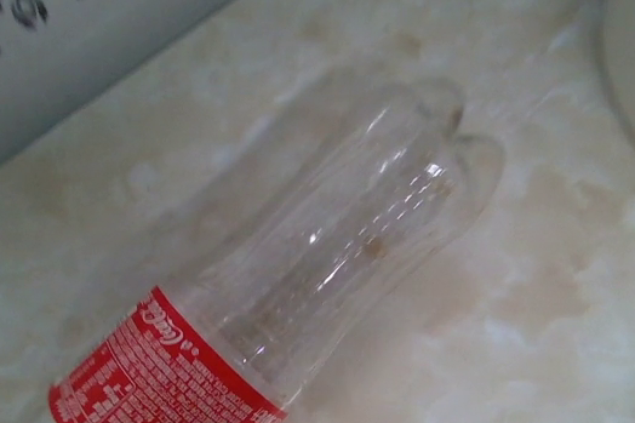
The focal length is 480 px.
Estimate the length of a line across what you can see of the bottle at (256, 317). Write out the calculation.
True size ≈ 6.9 cm
Edges: (201, 263), (315, 376)
Apparent size = √((315 - 201)² + (376 - 263)²) = 161 px
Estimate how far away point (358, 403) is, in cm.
18.7
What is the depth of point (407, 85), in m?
0.225
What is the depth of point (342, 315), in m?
0.197
